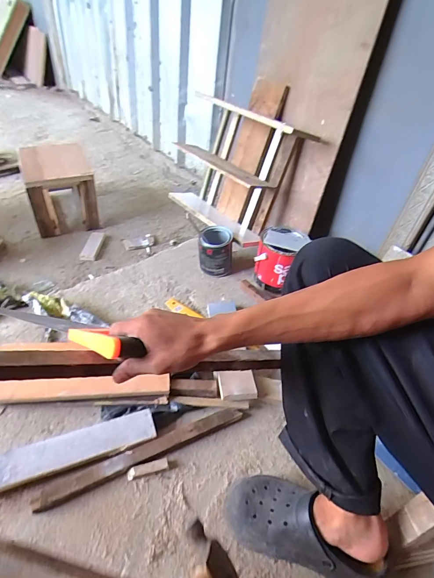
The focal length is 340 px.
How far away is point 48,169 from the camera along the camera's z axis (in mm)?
1103

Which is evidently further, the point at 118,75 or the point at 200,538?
the point at 118,75

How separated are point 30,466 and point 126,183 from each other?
129.5 cm

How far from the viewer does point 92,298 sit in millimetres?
987

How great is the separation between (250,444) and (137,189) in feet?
4.145

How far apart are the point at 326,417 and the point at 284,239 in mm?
623

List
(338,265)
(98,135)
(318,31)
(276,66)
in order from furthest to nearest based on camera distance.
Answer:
(98,135) → (276,66) → (318,31) → (338,265)

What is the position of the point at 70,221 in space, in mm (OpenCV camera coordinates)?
(-589, -272, 1351)

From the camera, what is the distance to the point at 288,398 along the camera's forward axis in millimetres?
545

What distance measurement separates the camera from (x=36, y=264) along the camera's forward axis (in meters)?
1.128

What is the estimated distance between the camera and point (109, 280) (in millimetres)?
1049

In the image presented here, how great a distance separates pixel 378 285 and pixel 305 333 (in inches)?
3.81

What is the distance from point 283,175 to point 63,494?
100.0 centimetres

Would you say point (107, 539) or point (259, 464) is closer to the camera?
point (107, 539)

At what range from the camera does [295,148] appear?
3.388 ft

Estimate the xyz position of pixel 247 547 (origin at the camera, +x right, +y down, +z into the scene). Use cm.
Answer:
(5.2, 44.0, 57.4)

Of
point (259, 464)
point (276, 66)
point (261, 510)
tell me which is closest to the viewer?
point (261, 510)

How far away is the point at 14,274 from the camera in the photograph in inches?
42.31

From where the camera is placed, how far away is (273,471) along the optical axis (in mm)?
680

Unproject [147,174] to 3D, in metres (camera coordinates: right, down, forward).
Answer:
(-0.350, -0.577, 1.695)

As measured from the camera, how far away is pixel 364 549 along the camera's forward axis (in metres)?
0.512

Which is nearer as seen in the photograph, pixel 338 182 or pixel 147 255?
pixel 338 182

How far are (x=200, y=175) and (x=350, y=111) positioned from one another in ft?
3.073
